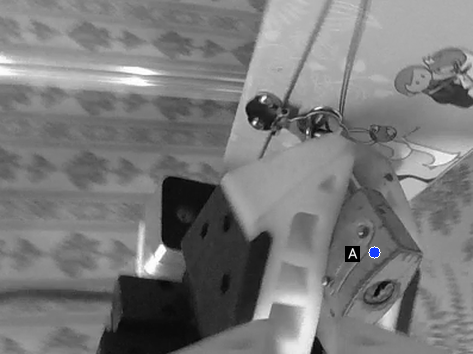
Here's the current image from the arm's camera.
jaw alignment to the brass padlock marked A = 0.7 in right, 0.2 in up
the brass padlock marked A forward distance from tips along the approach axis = 0.9 in
